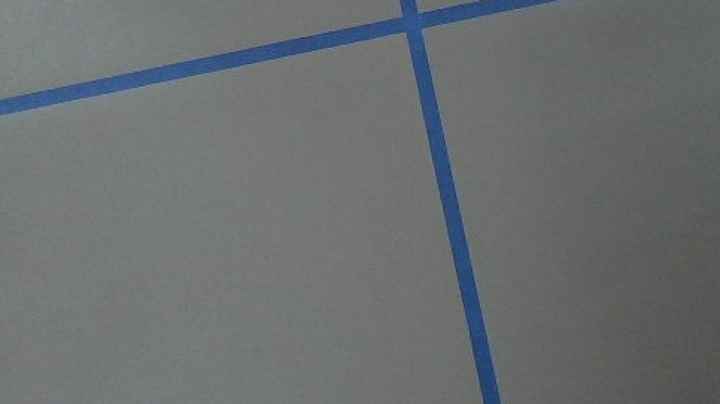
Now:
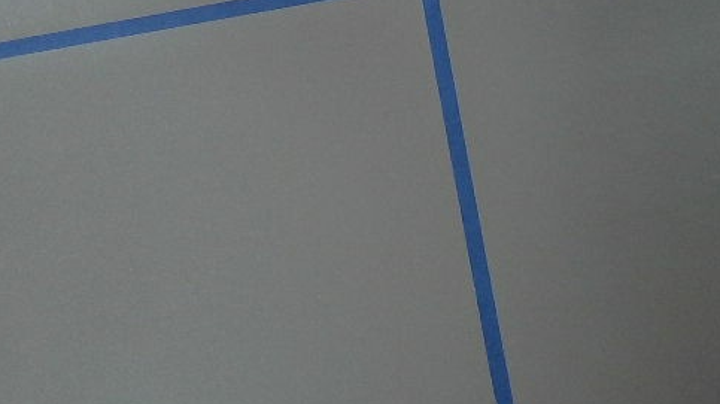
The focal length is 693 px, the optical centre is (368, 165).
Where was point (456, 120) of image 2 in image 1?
[446, 161]
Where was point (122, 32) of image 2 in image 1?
[123, 85]
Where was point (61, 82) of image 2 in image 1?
[65, 135]
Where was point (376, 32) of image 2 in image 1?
[366, 79]
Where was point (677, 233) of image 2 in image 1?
[664, 266]
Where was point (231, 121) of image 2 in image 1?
[229, 168]
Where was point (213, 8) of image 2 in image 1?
[210, 60]
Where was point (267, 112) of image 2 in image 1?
[263, 159]
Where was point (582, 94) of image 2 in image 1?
[566, 134]
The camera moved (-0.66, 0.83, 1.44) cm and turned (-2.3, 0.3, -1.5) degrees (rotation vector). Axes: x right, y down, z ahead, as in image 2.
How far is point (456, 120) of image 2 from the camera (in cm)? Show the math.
Match in image 1: (446, 161)
Lens distortion: small
Without the rotation = (446, 161) rotated by (2.3, -0.3, 1.5) degrees = (443, 135)
Parallax in y = 135 - 120 = 15 px
Pixels from centre = 135 - 165 = -30 px
Depth = (focal length * move down - pixels from centre * move ahead) / parallax = (693 * 0.83 - (-30) * 1.44) / 15 = (575.19 - (-43.2)) / 15 = 618.39 / 15 = 41.2 cm
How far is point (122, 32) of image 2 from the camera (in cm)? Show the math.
Match in image 1: (123, 85)
Lens distortion: small
Without the rotation = (123, 85) rotated by (2.3, -0.3, 1.5) degrees = (120, 50)
Parallax in y = 50 - 32 = 18 px
Pixels from centre = 50 - 165 = -115 px
Depth = (focal length * move down - pixels from centre * move ahead) / parallax = (693 * 0.83 - (-115) * 1.44) / 18 = (575.19 - (-165.6)) / 18 = 740.79 / 18 = 41.2 cm
